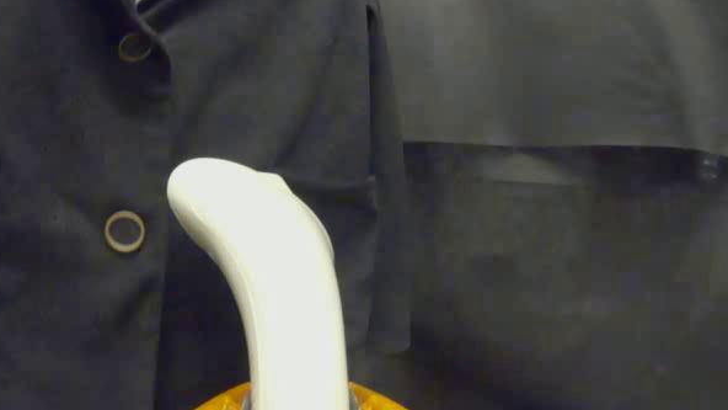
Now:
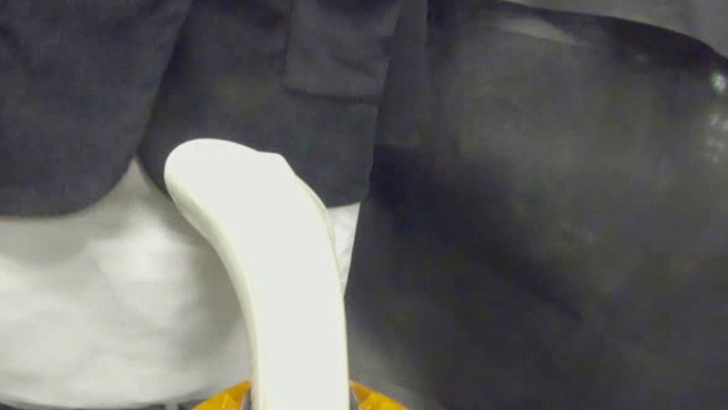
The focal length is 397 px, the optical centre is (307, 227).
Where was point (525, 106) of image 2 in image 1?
[519, 259]
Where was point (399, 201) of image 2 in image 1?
[405, 356]
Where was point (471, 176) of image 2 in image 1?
[472, 333]
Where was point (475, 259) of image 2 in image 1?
[485, 402]
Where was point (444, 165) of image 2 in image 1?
[445, 324]
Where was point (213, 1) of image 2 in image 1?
[184, 289]
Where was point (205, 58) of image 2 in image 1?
[192, 347]
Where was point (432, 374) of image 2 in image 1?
out of view
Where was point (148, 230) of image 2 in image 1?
out of view
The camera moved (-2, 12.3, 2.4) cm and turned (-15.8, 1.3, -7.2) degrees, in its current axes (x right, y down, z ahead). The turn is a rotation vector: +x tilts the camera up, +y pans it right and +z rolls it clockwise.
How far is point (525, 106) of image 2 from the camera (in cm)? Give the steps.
Same point in image 1: (519, 259)
Lens distortion: too large to triangulate
Depth by eye ≈ 40.1 cm
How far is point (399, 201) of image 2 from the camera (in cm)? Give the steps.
Same point in image 1: (405, 356)
Lens distortion: too large to triangulate
Depth by eye ≈ 58.0 cm
